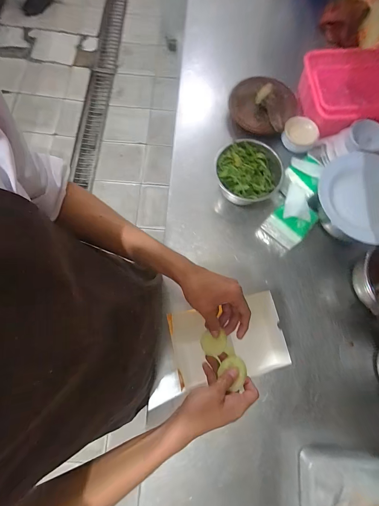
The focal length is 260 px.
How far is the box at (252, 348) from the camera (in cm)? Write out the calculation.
Opposite edges: (173, 357), (282, 331)
True size ~ 24.7 cm
Size in pixels = sqrt((282 - 173)**2 + (357 - 331)**2) = 112 px
Depth = focal length * true size / size in pixels = 260 * 24.7 / 112 = 57.3 cm
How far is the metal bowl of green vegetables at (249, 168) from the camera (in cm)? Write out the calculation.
Opposite edges: (215, 172), (283, 172)
True size ~ 17.9 cm
Size in pixels = 283 - 215 = 68 px
Depth = focal length * true size / size in pixels = 260 * 17.9 / 68 = 68.4 cm
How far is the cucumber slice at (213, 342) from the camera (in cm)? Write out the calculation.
Opposite edges: (208, 330), (208, 356)
True size ~ 4.2 cm
Size in pixels = 356 - 330 = 26 px
Depth = focal length * true size / size in pixels = 260 * 4.2 / 26 = 42.0 cm
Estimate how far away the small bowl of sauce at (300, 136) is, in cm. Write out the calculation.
Opposite edges: (281, 134), (319, 134)
True size ~ 10.6 cm
Size in pixels = 319 - 281 = 38 px
Depth = focal length * true size / size in pixels = 260 * 10.6 / 38 = 72.5 cm
